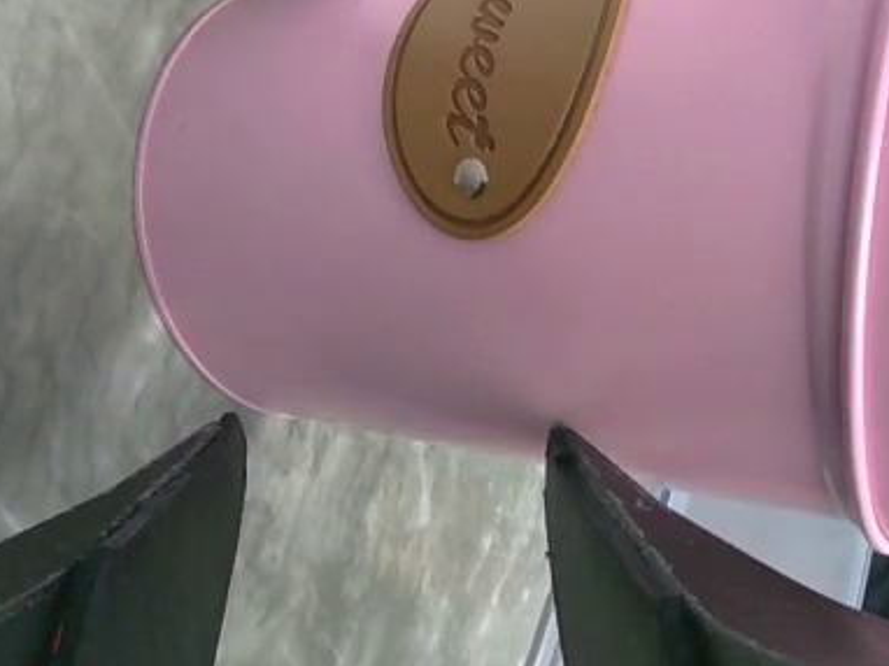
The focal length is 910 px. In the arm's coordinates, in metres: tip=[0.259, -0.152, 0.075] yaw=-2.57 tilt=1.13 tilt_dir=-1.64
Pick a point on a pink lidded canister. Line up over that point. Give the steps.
Pink lidded canister: pixel (620, 168)
Spot straight below the gripper: (145, 404)
Offset right in the picture: about -0.001 m
Offset up in the picture: about 0.042 m
Picture right, in the arm's axes = (cos(yaw), sin(yaw)) = (cos(-2.57), sin(-2.57)) = (-0.841, -0.541)
Picture up, in the arm's axes = (-sin(yaw), cos(yaw)) = (0.541, -0.841)
Move = offset right * picture right + offset up * picture up = -0.001 * (-0.841, -0.541) + 0.042 * (0.541, -0.841) = (0.024, -0.035) m
New position = tip + move = (0.259, -0.152) + (0.024, -0.035) = (0.283, -0.187) m
Length of the move = sqrt(0.024^2 + (-0.035)^2) = 0.042 m
Lined up to begin with (within 0.02 m)? 0.042 >= 0.02, so no
